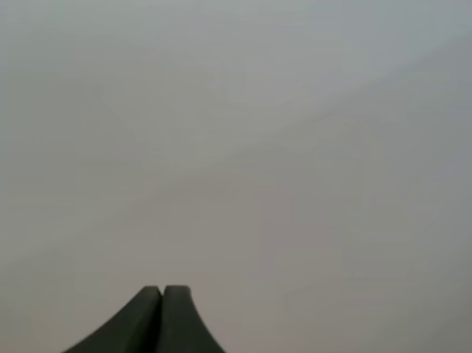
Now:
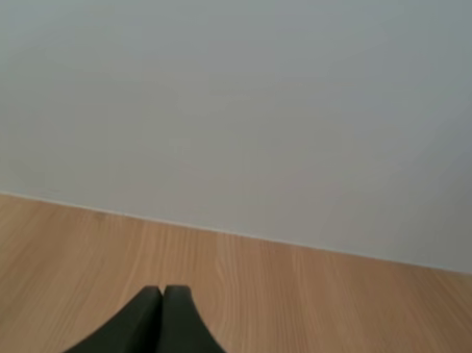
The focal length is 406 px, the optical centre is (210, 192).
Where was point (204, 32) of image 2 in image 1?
[140, 281]
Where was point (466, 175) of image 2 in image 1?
out of view
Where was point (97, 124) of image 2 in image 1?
[48, 347]
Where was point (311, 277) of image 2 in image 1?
out of view
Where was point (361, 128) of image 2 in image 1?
[293, 342]
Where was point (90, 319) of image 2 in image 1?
out of view
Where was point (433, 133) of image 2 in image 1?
[360, 342]
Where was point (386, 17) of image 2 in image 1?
[305, 264]
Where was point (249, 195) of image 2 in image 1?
out of view
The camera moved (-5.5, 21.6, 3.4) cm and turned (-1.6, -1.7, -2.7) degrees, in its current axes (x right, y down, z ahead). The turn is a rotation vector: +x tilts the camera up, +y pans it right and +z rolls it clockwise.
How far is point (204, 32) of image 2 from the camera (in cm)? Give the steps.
In image 1: (140, 281)
Lens distortion: small
Corrected for the turn = (140, 281) rotated by (1.6, 1.7, 2.7) degrees = (149, 266)
Parallax in y = 266 - 32 = 234 px
Pixels from centre = 266 - 192 = 74 px
Depth = (focal length * move down - pixels from centre * move ahead) / parallax = (406 * 21.6 - 74 * 3.4) / 234 = (8769.6 - 251.6) / 234 = 8518 / 234 = 36.4 cm
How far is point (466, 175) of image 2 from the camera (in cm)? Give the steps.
In image 1: out of view, so can't triangulate
Estimated depth ≈ 41.6 cm
